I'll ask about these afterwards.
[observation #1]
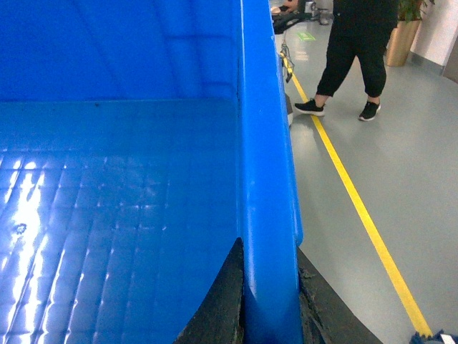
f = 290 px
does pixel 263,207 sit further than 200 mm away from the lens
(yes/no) No
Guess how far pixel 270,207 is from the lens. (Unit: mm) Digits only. 91
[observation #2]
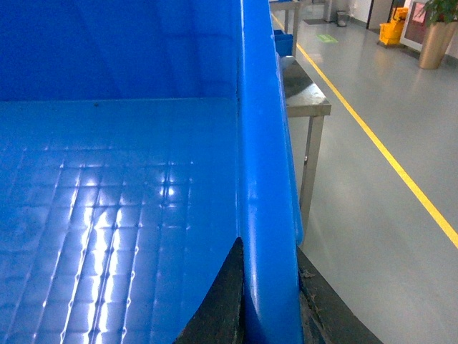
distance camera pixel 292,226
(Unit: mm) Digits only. 86
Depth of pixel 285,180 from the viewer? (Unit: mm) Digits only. 95
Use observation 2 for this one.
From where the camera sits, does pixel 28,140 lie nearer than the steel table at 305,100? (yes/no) Yes
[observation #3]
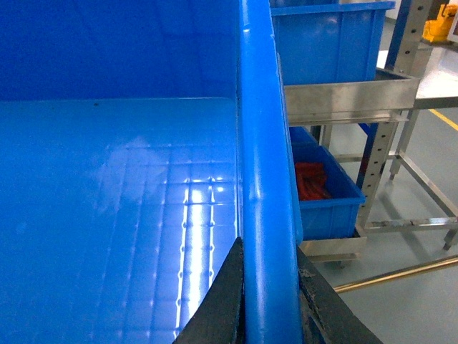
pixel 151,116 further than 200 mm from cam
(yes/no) Yes
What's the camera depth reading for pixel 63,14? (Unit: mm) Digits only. 239
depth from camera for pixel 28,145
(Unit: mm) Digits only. 297
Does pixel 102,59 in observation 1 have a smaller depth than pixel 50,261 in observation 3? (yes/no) No
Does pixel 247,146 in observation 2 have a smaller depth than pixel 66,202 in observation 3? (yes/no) Yes
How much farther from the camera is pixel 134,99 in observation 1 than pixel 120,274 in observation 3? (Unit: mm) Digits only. 85
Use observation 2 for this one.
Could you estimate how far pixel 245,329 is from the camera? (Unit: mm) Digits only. 72
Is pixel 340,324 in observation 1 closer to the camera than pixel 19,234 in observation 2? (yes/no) Yes
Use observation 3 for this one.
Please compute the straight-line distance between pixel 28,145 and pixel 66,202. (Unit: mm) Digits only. 86
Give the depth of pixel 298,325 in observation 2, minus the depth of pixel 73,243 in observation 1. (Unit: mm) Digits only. -181
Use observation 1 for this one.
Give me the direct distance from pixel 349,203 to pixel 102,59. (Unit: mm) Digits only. 1564
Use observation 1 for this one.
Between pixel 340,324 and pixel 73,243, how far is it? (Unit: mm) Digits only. 248
